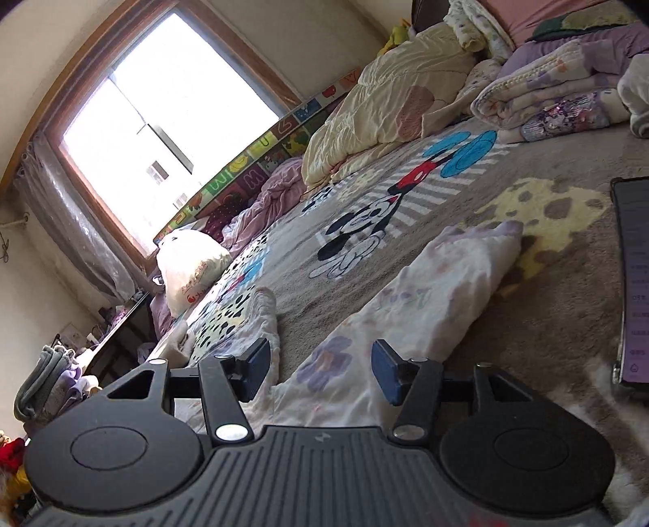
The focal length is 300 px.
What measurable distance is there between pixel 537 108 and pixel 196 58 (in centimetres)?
208.6

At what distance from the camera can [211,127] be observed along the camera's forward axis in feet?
5.64

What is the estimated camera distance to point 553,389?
0.352 feet

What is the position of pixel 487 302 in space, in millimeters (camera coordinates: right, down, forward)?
(107, 18, 172)

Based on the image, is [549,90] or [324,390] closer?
[324,390]

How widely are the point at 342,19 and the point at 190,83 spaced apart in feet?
3.58

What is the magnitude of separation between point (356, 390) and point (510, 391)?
0.422ft

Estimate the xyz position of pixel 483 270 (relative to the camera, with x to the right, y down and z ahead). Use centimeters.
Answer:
(10.7, -0.2, 17.9)

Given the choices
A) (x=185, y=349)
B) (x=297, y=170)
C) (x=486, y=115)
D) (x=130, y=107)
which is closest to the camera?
(x=486, y=115)

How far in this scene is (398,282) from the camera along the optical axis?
0.769 ft

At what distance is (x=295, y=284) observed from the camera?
1.610 ft

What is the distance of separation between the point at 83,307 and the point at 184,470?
8.973 feet

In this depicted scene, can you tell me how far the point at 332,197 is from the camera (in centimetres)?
90.3

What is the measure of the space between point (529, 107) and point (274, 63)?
1.74m

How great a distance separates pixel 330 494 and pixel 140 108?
2314mm

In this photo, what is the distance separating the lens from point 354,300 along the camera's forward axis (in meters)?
0.32

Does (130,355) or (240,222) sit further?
(130,355)

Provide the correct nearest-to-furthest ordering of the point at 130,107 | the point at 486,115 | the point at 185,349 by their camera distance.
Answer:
1. the point at 486,115
2. the point at 185,349
3. the point at 130,107

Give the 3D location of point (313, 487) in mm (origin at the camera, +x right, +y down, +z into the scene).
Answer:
(-1, 36, 42)

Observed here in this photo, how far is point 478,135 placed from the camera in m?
0.43

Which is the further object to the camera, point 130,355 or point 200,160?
point 130,355

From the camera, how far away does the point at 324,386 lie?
0.21 m

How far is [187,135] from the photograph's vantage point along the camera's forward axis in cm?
171.4
